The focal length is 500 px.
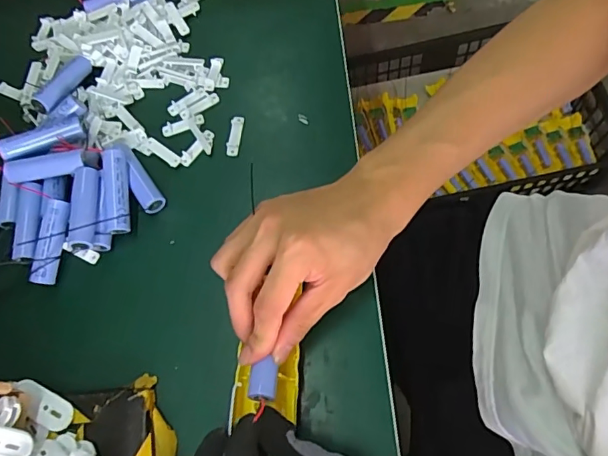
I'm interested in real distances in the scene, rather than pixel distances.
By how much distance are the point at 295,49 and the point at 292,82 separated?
0.036 m

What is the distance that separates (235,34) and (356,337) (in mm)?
295

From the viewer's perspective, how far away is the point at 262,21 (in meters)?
0.468

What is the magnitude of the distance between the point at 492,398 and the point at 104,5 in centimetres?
49.8

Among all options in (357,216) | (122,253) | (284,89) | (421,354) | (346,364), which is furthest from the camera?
(421,354)

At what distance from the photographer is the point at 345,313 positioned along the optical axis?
0.359 meters

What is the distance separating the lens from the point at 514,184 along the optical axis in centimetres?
104.2

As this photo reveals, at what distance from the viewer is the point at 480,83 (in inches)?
13.68

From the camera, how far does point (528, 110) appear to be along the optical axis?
0.362 meters

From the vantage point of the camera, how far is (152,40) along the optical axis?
44.4cm

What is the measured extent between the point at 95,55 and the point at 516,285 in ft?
1.420

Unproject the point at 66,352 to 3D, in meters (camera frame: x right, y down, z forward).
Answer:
(-0.173, 0.091, 0.362)

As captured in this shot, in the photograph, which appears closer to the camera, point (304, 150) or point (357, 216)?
point (357, 216)

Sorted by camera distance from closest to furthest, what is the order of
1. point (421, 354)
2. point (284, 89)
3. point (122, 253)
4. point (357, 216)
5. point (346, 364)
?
point (357, 216) < point (346, 364) < point (122, 253) < point (284, 89) < point (421, 354)

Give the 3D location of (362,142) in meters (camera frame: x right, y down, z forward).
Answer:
(0.137, -0.200, 1.167)

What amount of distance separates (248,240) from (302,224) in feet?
0.142

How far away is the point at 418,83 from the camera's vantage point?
4.024ft

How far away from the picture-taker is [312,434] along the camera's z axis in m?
0.335

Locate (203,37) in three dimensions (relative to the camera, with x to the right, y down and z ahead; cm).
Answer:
(-9.1, -17.4, 45.4)

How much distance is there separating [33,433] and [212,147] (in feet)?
0.800

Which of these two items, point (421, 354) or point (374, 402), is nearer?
point (374, 402)

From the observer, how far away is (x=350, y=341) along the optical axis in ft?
1.162

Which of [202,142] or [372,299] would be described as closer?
[372,299]
